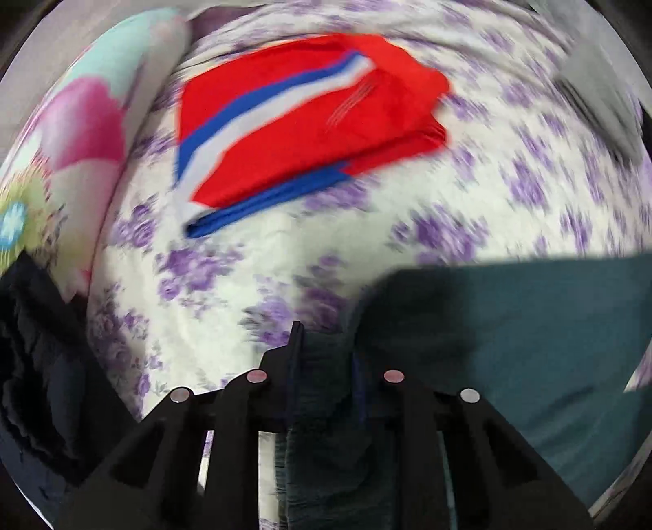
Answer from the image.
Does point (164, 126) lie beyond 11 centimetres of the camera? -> yes
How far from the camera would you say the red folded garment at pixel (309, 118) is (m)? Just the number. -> 0.157
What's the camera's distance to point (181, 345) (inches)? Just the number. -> 4.9
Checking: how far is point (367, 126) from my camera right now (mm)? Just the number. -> 154
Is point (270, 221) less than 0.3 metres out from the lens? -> yes
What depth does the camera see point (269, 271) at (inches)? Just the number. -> 5.5
